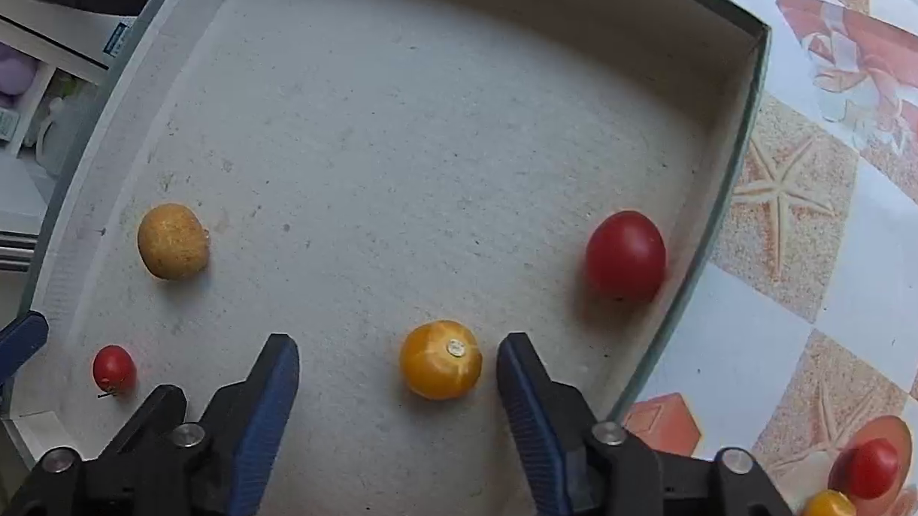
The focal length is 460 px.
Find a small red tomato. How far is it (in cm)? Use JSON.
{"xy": [113, 368], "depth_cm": 15.6}
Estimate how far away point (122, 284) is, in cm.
18.0
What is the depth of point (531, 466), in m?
0.09
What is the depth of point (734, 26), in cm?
9.4
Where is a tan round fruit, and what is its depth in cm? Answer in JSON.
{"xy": [173, 240], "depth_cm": 14.0}
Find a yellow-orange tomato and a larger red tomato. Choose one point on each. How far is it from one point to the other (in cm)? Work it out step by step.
Yellow-orange tomato: pixel (440, 359), depth ≈ 11.9 cm
Larger red tomato: pixel (624, 255), depth ≈ 10.7 cm
Offset across the image ≈ 5.4 cm
Depth offset = 11.9 − 10.7 = 1.2 cm
Straight-line distance = √(offset across the image² + depth offset²) = √(5.4² + 1.2²) = 5.5 cm
